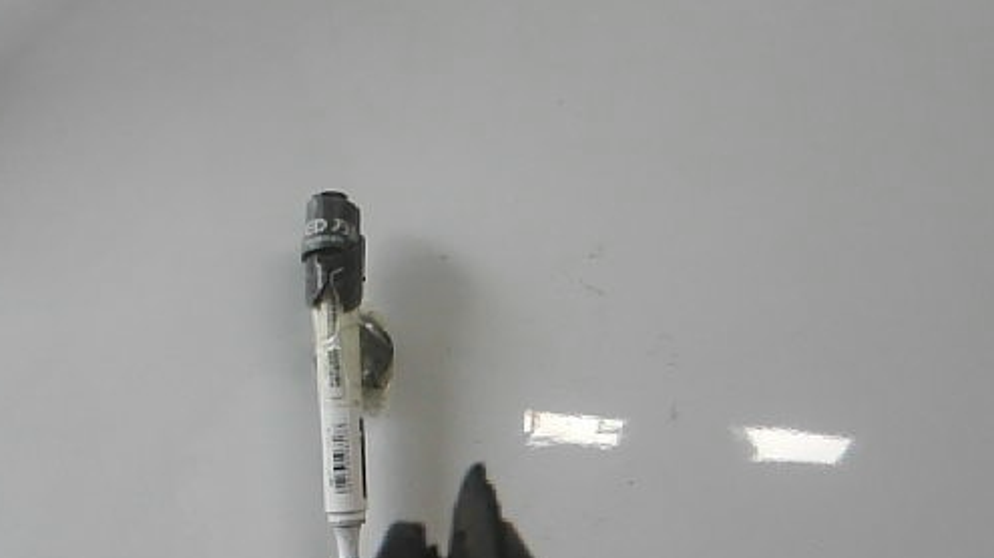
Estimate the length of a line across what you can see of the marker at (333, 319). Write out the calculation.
True size ≈ 12.2 cm
Edge pixels: (332, 191), (335, 544)
Apparent size = √((335 − 332)² + (544 − 191)²) = 353 px
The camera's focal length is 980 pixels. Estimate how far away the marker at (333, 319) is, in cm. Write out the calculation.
Distance from the camera = focal length × true size / apparent size = 980 × 12.2 / 353 = 33.9 cm
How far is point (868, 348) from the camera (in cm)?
36.1
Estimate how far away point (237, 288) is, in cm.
36.6
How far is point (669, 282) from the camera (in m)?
0.365
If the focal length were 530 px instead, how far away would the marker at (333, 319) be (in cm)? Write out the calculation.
Distance from the camera = focal length × true size / apparent size = 530 × 12.2 / 353 = 18.3 cm
